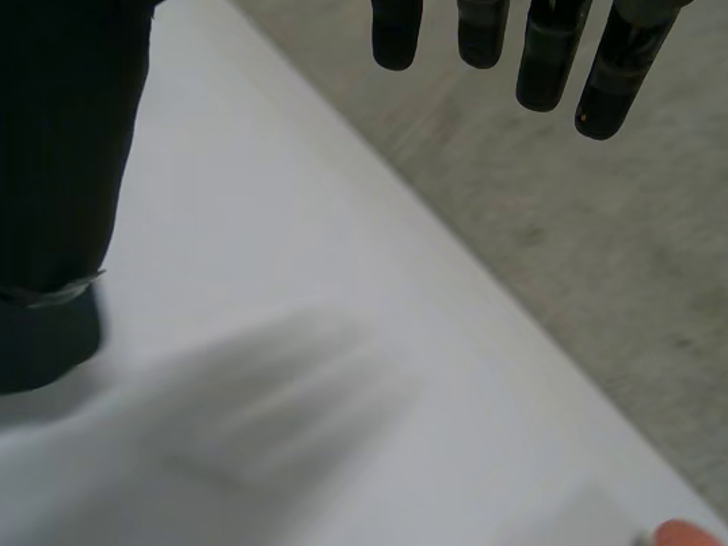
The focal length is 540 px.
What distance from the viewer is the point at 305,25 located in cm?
75.5

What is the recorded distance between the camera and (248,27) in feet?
2.49

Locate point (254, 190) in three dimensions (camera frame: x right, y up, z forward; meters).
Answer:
(-0.087, 0.066, 0.424)

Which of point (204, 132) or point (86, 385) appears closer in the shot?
point (86, 385)

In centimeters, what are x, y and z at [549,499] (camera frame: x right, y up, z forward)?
(13.4, -16.3, 38.5)

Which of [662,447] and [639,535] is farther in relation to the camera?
[662,447]

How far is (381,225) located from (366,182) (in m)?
0.09

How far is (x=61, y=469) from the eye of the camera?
196mm

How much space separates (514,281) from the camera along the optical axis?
662mm

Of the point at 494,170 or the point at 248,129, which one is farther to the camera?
the point at 494,170

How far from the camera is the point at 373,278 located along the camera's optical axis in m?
0.45

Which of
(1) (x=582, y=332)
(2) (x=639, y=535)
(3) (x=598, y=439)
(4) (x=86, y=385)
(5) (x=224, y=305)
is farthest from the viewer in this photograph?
(1) (x=582, y=332)

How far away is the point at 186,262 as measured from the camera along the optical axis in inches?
12.38

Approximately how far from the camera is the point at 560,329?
0.64m

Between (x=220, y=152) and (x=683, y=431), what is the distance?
0.57m

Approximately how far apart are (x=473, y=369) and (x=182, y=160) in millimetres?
286

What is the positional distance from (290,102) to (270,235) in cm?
30.6

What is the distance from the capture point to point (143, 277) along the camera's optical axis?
11.22 inches

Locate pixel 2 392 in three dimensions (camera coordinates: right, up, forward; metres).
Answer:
(-0.135, -0.044, 0.202)

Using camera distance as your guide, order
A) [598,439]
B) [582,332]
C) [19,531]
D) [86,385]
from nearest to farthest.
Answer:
[19,531] → [86,385] → [598,439] → [582,332]

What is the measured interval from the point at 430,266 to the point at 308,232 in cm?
16.9

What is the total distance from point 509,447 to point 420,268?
0.643 ft

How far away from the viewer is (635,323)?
0.60 meters
